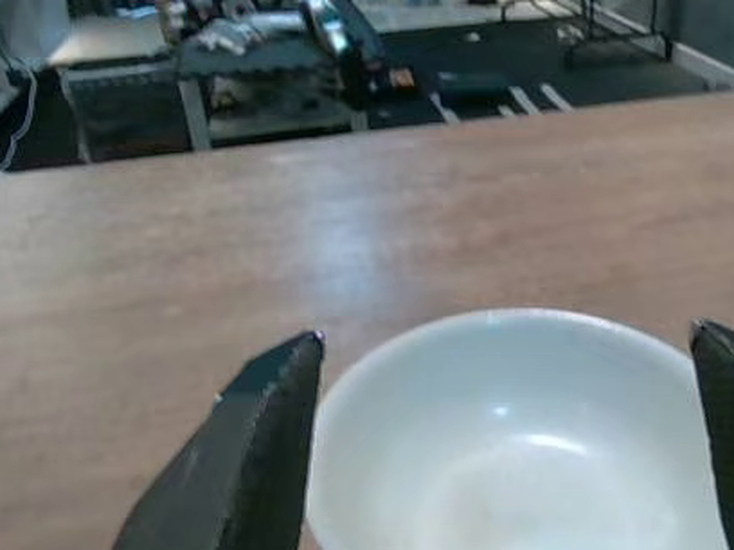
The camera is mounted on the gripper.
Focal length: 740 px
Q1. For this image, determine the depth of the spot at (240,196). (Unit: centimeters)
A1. I'd estimate 57 cm.

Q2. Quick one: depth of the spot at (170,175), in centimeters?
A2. Somewhere near 61 cm.

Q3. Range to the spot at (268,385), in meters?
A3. The spot at (268,385) sits about 0.09 m away.

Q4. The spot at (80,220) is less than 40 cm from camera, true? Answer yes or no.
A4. No

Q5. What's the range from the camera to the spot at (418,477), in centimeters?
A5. I'd say 29 cm.

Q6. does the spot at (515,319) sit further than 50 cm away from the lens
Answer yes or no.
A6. No

